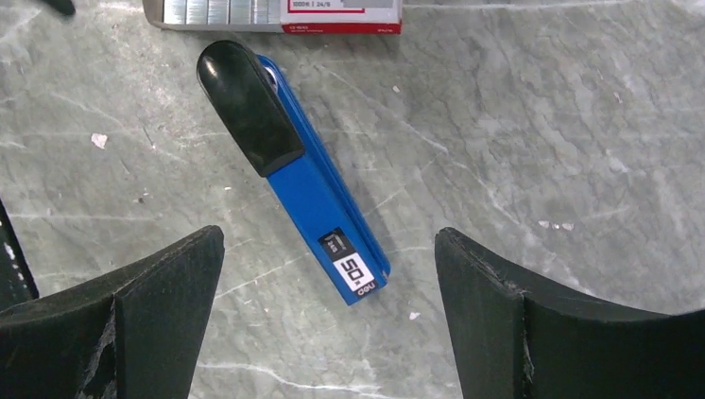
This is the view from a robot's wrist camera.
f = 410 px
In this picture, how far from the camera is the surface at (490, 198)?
About 0.243 meters.
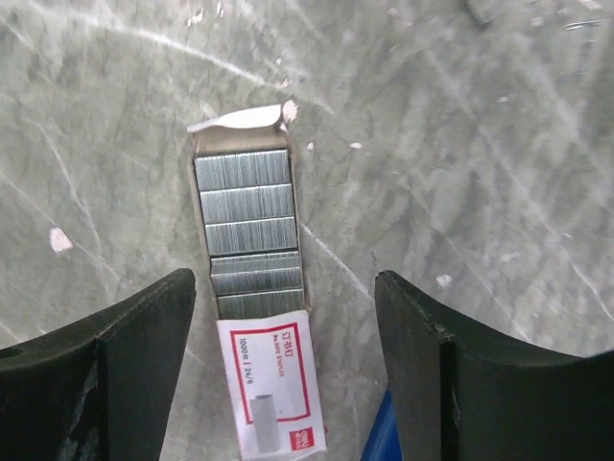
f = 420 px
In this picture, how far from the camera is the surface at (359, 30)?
About 0.152 meters.
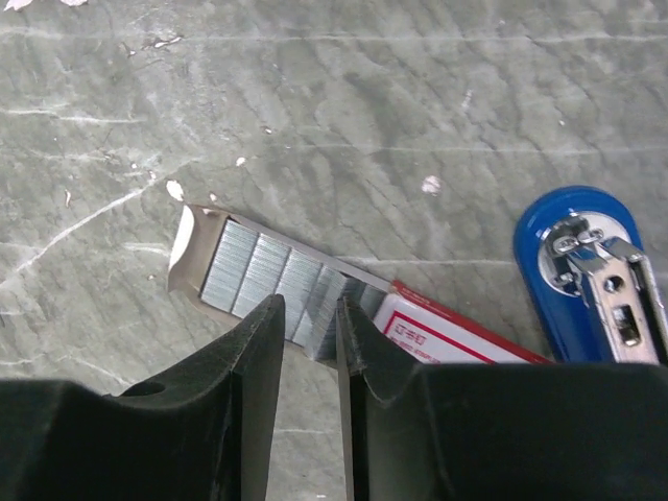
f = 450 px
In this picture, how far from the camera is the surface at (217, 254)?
About 0.172 meters.
